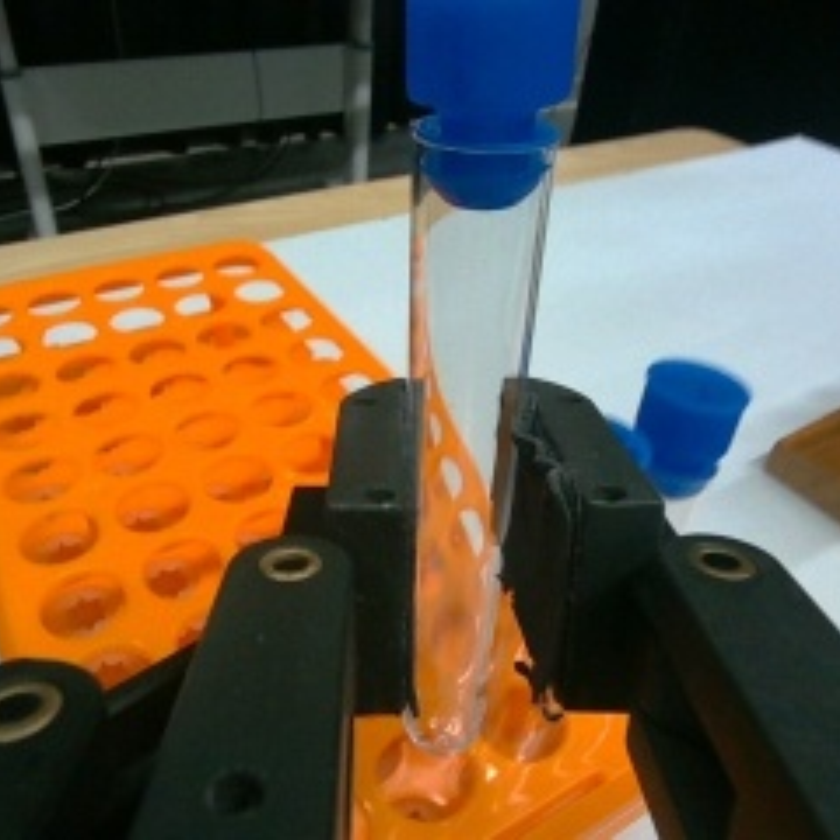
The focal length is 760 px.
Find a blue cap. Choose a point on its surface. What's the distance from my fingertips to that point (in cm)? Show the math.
Where the fingertips would meet: at (453, 471), depth ~ 11.4 cm
Blue cap: at (694, 400), depth ~ 11.8 cm
Forward = object depth - fingertip depth = 11.8 - 11.4 = 0.4 cm
Right of the fingertips ~ 3.8 cm
Down from the fingertips ~ -1.1 cm
Straight-line distance = sqrt(forward**2 + right**2 + down**2) = sqrt(0.4**2 + 3.8**2 + (-1.1)**2) = 4.0 cm
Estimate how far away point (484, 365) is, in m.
0.07
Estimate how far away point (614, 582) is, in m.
0.08
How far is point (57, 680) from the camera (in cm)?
6.1
